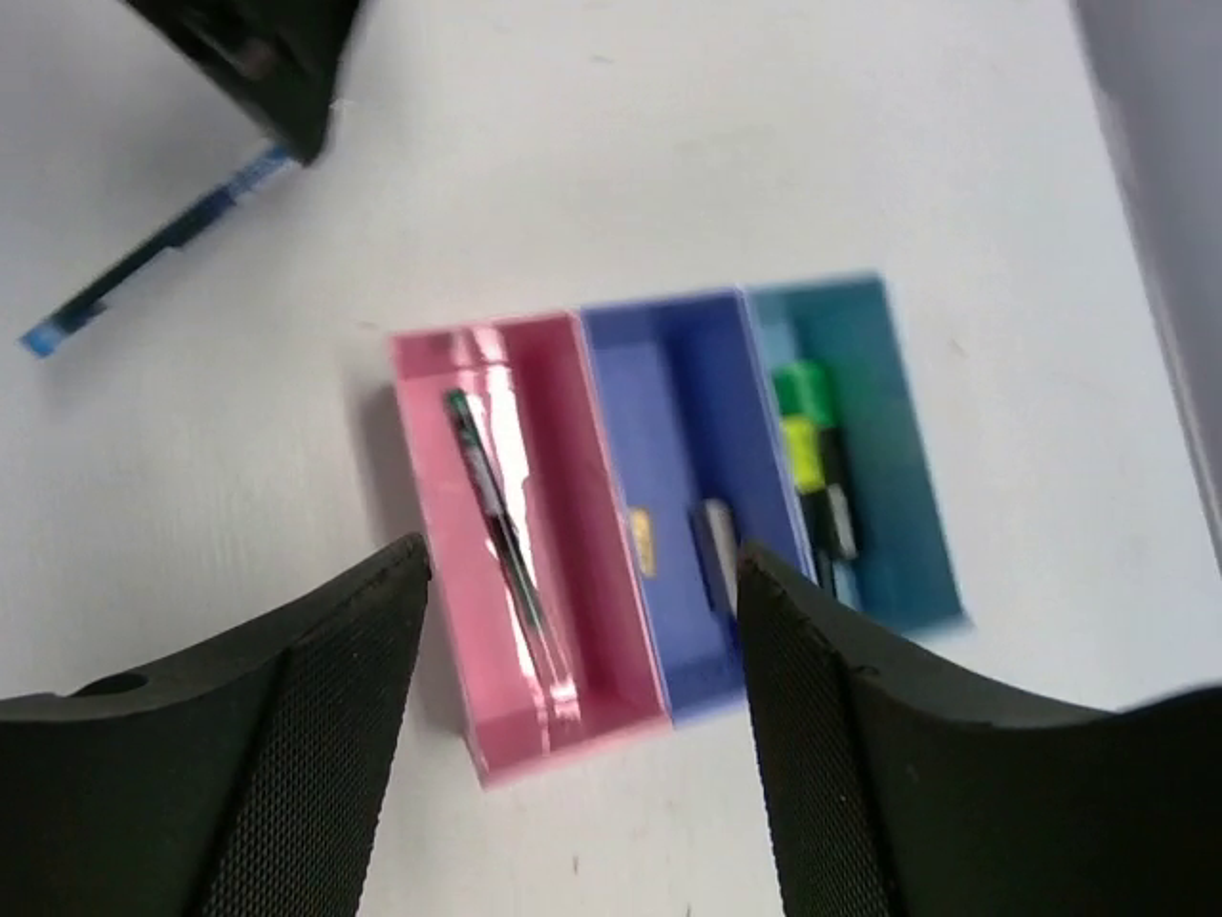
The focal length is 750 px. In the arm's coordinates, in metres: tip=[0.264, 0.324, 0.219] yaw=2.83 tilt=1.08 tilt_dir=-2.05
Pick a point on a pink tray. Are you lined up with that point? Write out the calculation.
Pink tray: pixel (520, 371)
Where the gripper would land if lowered vertically: (465, 577)
Gap right in the picture ≈ 0.020 m
Gap up in the picture ≈ 0.097 m
Picture right, in the arm's axes = (cos(yaw), sin(yaw)) = (cos(2.83), sin(2.83)) = (-0.952, 0.307)
Picture up, in the arm's axes = (-sin(yaw), cos(yaw)) = (-0.307, -0.952)
Move = gap right * picture right + gap up * picture up = 0.020 * (-0.952, 0.307) + 0.097 * (-0.307, -0.952) = (-0.049, -0.086) m
New position = tip + move = (0.264, 0.324) + (-0.049, -0.086) = (0.215, 0.238) m
Length of the move = sqrt((-0.049)^2 + (-0.086)^2) = 0.099 m
Lined up (within 0.02 m)? 0.099 >= 0.02, so no
